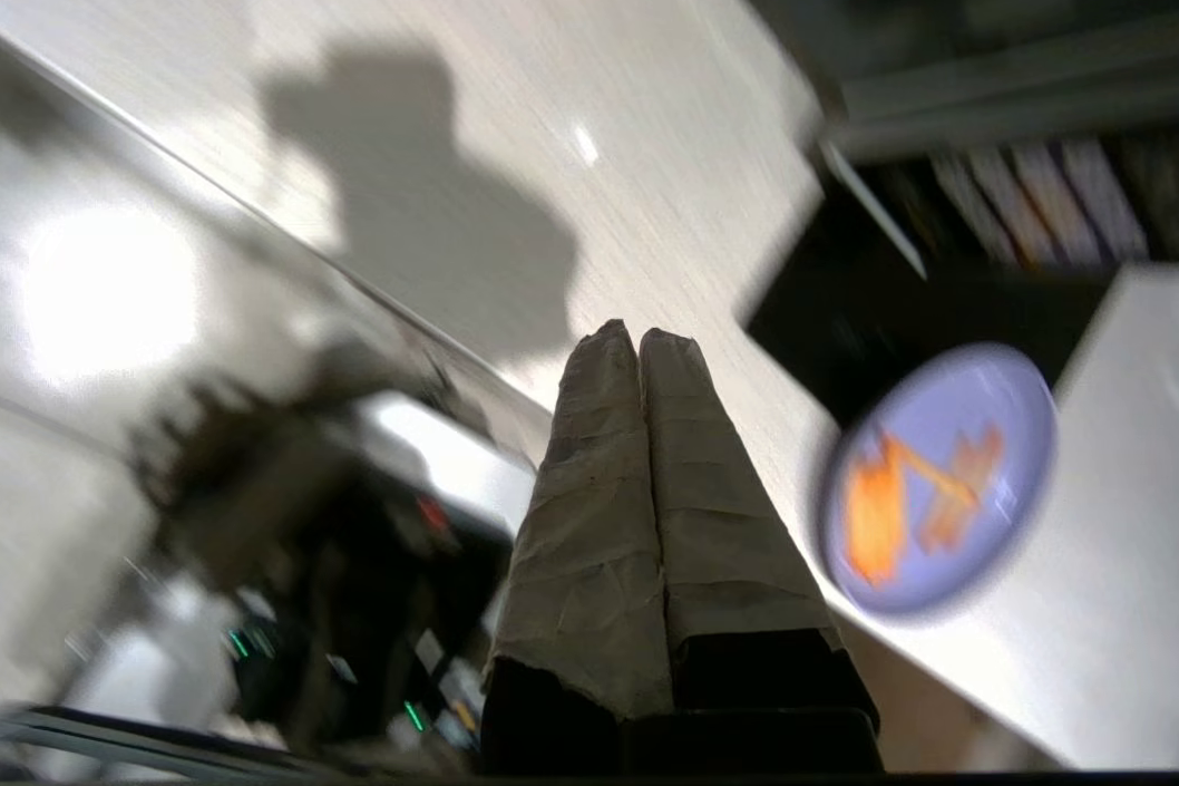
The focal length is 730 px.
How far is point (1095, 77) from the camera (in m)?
0.252
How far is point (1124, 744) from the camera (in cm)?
76.1
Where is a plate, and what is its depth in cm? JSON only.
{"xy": [936, 477], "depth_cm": 50.7}
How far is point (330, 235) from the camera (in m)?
0.297
